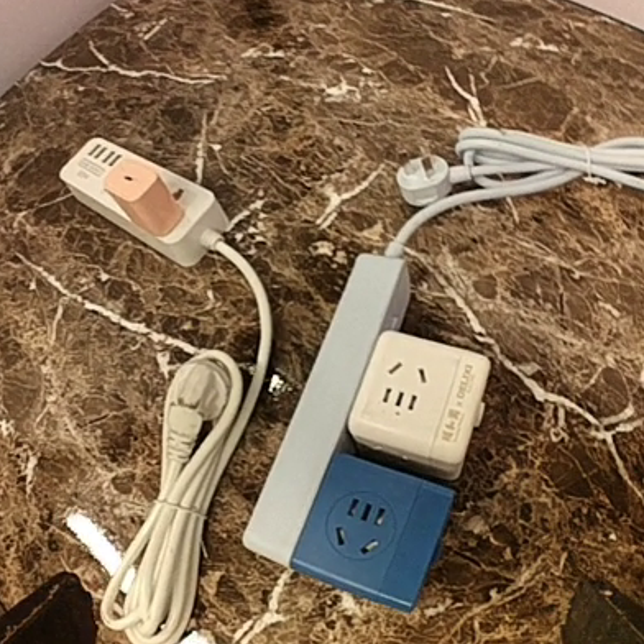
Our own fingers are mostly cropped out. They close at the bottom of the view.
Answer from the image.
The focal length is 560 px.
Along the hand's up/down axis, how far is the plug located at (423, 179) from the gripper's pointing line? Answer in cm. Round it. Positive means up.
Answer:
+2
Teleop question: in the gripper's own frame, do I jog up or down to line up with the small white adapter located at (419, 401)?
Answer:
down
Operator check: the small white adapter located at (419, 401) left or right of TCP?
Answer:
right
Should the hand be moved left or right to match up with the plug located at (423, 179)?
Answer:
right
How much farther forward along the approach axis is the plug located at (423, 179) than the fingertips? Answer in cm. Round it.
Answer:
31
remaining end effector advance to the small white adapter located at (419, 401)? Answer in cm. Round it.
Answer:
16
